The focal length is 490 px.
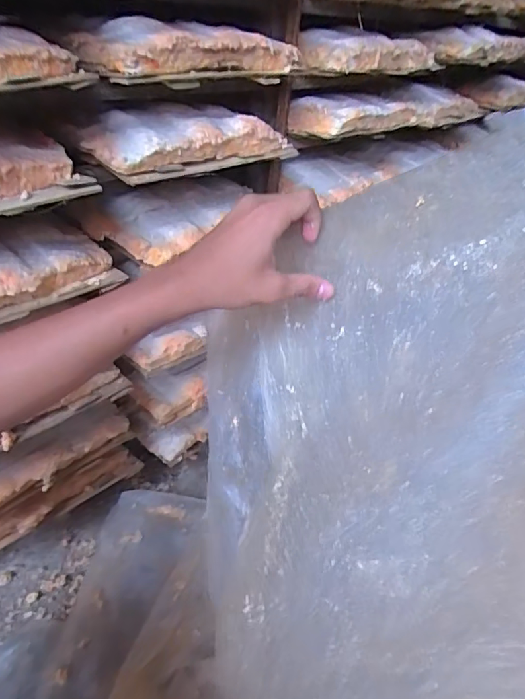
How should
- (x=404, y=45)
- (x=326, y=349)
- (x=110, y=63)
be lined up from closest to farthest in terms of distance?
(x=326, y=349), (x=110, y=63), (x=404, y=45)

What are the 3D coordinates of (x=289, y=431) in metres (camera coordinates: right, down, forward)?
(0.023, 0.070, 0.417)

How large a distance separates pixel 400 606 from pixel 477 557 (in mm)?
69

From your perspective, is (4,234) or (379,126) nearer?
(4,234)

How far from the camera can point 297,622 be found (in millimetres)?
341

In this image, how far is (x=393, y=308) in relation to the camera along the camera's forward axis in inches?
12.82

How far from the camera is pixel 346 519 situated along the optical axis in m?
0.310

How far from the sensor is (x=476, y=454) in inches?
9.92

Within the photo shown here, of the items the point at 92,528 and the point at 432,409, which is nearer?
the point at 432,409

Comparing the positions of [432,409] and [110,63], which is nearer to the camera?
[432,409]

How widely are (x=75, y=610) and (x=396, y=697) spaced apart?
1.236ft

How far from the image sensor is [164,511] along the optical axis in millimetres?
660

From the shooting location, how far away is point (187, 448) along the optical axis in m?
0.710

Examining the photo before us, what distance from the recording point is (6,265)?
0.438m

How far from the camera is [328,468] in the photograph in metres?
0.350

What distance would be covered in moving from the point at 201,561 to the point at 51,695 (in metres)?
0.205

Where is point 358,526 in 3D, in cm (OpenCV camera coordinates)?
(5.9, 11.0, 30.2)

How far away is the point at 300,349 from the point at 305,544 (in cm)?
15.0

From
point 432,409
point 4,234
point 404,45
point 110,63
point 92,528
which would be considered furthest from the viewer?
point 92,528

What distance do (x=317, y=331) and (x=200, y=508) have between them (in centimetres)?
38.4

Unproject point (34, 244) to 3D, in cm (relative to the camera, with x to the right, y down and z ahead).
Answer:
(-22.3, -10.2, 47.6)

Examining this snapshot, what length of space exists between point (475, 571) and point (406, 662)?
14.4 cm

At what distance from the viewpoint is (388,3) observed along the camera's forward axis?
589 millimetres
